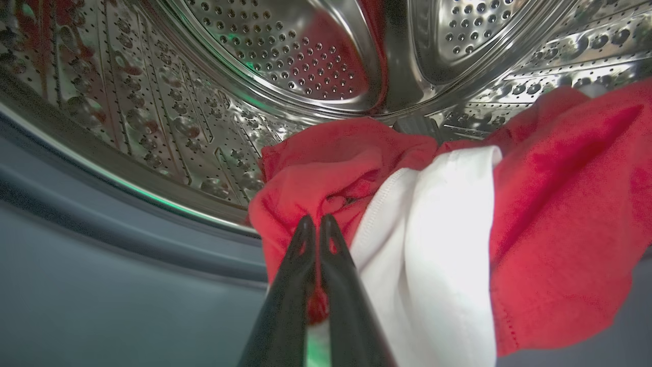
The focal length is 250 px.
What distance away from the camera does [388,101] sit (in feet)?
1.236

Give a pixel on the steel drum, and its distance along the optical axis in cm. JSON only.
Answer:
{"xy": [286, 61], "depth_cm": 35.5}

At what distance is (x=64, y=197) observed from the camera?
0.112 m

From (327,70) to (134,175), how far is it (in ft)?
0.980

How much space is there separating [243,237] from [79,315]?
0.251 feet

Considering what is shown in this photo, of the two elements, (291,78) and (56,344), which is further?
(291,78)

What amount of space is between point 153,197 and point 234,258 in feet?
0.193

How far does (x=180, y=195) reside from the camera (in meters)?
0.150

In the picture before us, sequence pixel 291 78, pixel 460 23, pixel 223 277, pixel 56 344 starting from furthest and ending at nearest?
pixel 291 78 → pixel 460 23 → pixel 223 277 → pixel 56 344

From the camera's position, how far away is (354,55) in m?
0.343

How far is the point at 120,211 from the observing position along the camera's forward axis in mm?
125

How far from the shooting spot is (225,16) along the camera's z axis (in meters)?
0.316

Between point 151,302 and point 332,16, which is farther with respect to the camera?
point 332,16

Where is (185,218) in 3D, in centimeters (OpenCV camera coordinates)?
(-8.1, 1.2, 14.1)

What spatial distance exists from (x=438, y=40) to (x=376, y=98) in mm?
108

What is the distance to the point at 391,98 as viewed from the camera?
37.2 centimetres

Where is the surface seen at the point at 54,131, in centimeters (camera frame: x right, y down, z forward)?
(-14.5, -3.6, 12.4)

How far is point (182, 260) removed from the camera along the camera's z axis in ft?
0.410

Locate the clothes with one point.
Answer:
(560,204)
